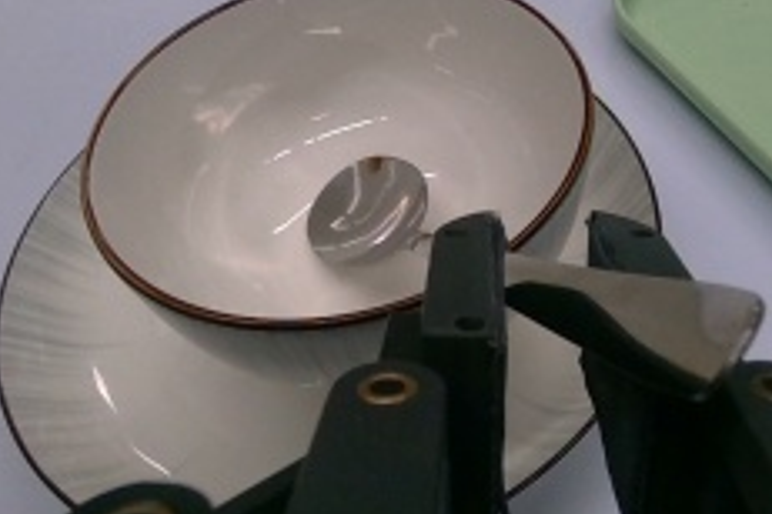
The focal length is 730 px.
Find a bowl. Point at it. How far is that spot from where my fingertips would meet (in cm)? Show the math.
Where the fingertips would meet: pixel (530, 281), depth ≈ 11.4 cm
Bowl: pixel (365, 61), depth ≈ 20.7 cm
Ahead = object depth − fingertip depth = 20.7 − 11.4 = 9.3 cm
Right of the fingertips ≈ -3.9 cm
Down from the fingertips ≈ -5.7 cm
Straight-line distance = √(ahead² + right² + down²) = √(9.3² + (-3.9)² + (-5.7)²) = 11.6 cm
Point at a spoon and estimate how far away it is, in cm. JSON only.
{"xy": [683, 325], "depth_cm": 8.0}
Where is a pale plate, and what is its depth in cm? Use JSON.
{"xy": [142, 405], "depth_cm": 18.8}
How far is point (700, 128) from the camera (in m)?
0.251
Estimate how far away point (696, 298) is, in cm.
8.3
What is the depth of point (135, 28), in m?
0.320
